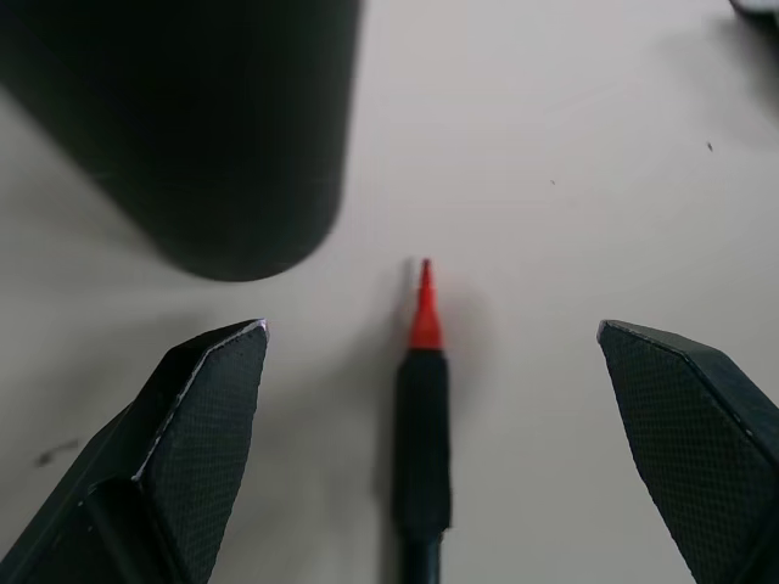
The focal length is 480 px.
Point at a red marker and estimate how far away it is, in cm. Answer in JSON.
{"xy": [424, 402], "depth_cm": 12.2}
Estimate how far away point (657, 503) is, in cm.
8.0
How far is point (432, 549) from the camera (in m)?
0.111
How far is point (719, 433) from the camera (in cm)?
6.6
